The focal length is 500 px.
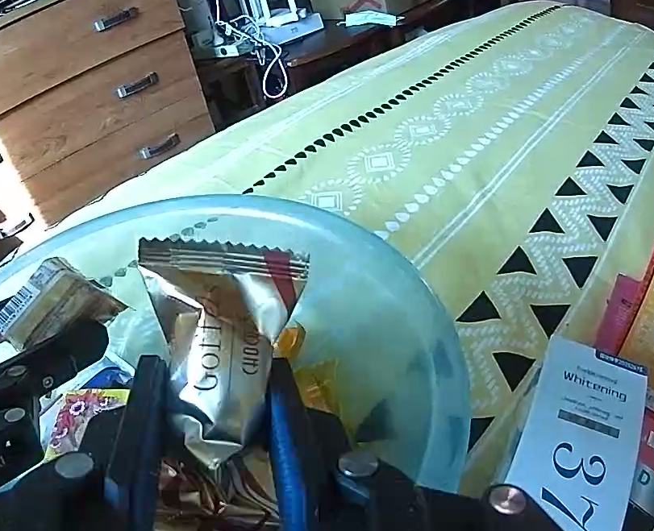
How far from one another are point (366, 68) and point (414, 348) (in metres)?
0.671

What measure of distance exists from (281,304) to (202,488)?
2.03 inches

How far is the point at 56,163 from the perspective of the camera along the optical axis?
3.339 ft

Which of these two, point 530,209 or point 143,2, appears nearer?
point 530,209

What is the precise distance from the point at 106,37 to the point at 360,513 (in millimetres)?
1161

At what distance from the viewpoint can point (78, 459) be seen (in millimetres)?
75

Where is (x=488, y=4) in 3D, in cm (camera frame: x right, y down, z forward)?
(73.6, -106.3, 180.0)

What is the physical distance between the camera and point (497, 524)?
0.072 metres

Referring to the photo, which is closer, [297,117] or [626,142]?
[626,142]

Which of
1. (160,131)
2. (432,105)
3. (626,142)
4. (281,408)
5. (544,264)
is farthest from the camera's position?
(160,131)

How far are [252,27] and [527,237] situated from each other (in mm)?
1145

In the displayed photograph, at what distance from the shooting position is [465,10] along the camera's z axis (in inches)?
67.38

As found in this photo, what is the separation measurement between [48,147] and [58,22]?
0.300m

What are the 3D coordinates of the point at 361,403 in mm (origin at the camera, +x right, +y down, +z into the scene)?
(28, 99, 348)

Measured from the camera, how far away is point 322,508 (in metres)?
0.078

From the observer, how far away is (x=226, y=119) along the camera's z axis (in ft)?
4.621

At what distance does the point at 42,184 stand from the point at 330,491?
116.9cm

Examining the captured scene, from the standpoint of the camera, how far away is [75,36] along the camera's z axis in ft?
2.983

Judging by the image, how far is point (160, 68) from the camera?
109.4 centimetres

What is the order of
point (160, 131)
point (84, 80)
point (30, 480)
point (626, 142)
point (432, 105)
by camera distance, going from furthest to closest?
point (160, 131) → point (84, 80) → point (432, 105) → point (626, 142) → point (30, 480)

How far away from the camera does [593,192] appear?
50.5 centimetres

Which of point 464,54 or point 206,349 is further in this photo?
point 464,54

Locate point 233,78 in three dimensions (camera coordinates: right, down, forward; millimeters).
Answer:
(-264, -559, 1381)
